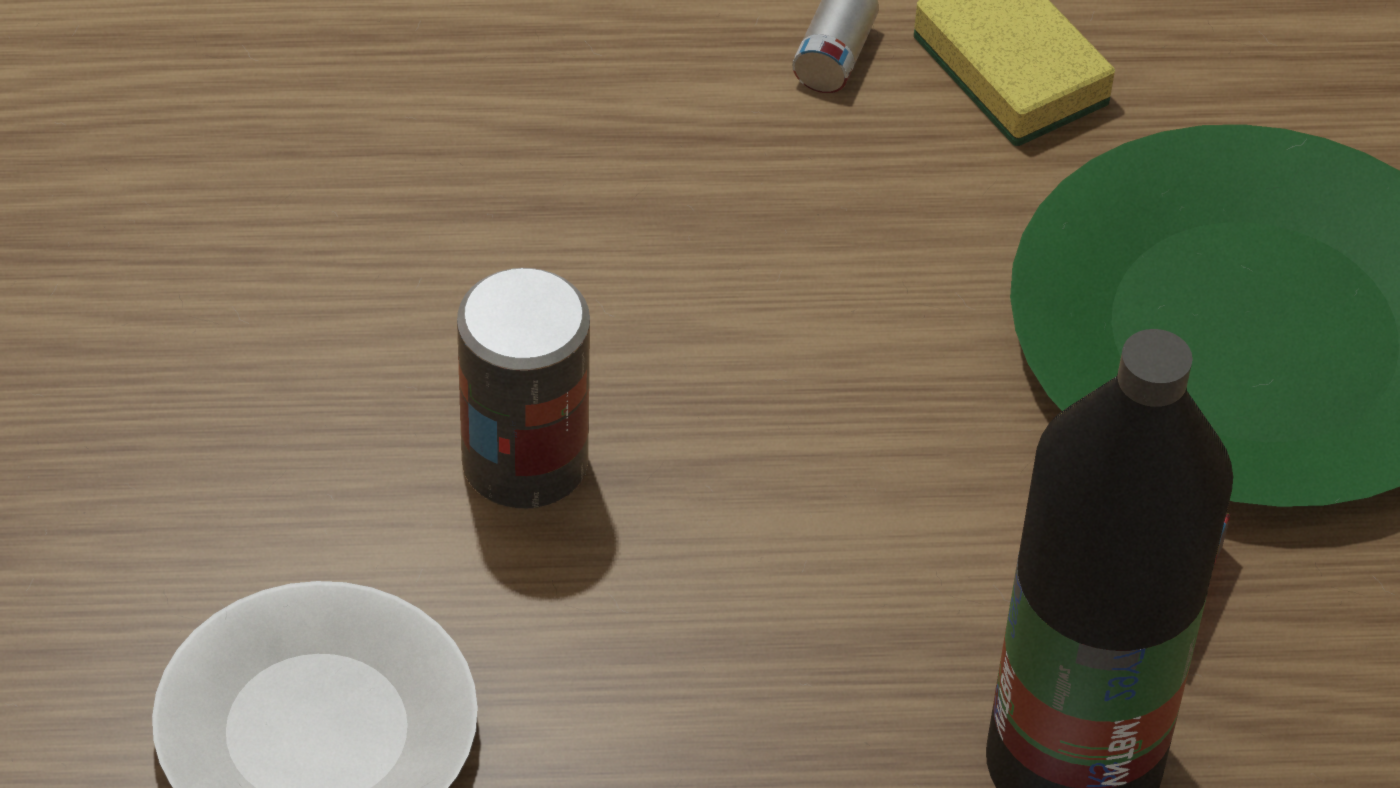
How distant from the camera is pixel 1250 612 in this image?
182.1 cm

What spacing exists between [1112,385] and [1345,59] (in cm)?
59.6

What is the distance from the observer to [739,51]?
2062 millimetres

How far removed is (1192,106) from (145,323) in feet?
1.992

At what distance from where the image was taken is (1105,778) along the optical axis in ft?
5.568

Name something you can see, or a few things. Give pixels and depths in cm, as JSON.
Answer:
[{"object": "can", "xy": [524, 387], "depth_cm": 176.6}, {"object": "bottle", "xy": [1110, 579], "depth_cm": 157.4}]

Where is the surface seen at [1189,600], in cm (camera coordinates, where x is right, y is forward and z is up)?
(22.0, 160.3, -9.3)

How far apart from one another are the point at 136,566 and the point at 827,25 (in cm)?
51.3

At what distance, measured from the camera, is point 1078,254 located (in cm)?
195.5

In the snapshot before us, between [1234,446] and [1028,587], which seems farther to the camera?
[1234,446]

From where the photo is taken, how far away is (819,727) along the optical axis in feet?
5.803

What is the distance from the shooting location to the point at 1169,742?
5.630 ft

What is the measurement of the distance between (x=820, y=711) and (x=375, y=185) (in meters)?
0.422

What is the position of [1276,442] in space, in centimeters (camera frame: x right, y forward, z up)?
(30.5, 188.7, -2.6)

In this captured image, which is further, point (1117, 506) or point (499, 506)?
point (499, 506)

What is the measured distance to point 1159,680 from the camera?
1644 millimetres

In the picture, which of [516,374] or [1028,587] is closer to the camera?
[1028,587]

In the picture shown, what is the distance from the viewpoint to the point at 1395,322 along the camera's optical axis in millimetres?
1942
